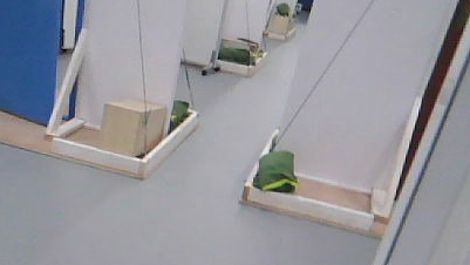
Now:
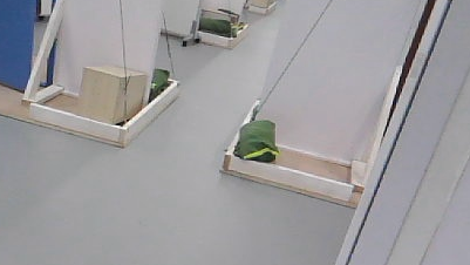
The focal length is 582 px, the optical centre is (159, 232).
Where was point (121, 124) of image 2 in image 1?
[141, 157]
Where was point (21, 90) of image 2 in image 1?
[44, 125]
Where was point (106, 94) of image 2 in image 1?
[126, 128]
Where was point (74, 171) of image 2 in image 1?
[95, 205]
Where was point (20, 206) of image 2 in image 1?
[43, 241]
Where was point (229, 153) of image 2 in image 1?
[248, 184]
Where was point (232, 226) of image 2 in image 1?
[251, 259]
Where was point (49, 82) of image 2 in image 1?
[71, 116]
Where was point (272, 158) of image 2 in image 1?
[291, 189]
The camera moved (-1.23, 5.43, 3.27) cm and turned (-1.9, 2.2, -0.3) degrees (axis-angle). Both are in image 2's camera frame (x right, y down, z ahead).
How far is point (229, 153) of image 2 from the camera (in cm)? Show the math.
In image 1: (248, 184)
Lens distortion: small
With the camera's turn undone = (248, 184) rotated by (1.9, -2.2, 0.3) degrees = (226, 165)
Disparity in y = 165 - 153 = 12 px
Pixels from centre = 165 - 232 = -67 px
Depth = (focal length * move down - pixels from centre * move ahead) / disparity = (582 * 5.43 - (-67) * 3.27) / 12 = (3160.26 - (-219.09)) / 12 = 3379.35 / 12 = 281.6 cm
